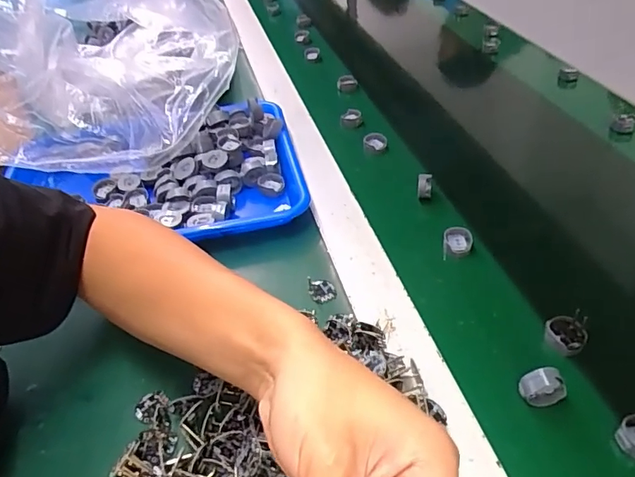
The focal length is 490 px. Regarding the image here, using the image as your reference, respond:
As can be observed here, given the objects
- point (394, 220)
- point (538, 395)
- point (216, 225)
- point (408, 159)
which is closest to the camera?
point (538, 395)

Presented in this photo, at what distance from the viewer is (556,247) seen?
0.855 metres

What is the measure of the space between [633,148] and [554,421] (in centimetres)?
41.1

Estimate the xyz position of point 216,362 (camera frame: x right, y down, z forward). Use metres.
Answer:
(-0.059, 0.073, 0.290)

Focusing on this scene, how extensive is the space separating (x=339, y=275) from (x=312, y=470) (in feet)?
0.857

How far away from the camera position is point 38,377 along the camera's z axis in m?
0.389

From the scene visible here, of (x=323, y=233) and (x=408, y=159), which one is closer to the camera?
(x=323, y=233)

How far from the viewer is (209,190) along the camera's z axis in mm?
519

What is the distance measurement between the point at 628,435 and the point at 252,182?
0.396 m

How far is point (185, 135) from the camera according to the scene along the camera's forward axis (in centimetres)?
53.5

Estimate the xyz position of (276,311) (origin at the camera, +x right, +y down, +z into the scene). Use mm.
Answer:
(-23, 40, 272)

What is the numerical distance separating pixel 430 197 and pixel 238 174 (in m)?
0.208

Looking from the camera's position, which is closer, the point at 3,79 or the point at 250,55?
the point at 3,79

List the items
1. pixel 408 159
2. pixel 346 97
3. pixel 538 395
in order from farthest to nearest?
pixel 346 97
pixel 408 159
pixel 538 395

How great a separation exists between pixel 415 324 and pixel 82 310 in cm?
28.2

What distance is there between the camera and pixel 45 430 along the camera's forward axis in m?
0.356

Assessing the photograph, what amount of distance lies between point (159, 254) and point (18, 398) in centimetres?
17.0

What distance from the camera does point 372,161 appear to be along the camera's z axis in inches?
23.94

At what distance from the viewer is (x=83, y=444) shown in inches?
13.68

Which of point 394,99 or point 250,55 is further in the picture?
point 394,99

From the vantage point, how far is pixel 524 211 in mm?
928

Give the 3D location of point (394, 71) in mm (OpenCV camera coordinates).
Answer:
(222, -480, 1422)

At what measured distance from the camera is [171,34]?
688mm
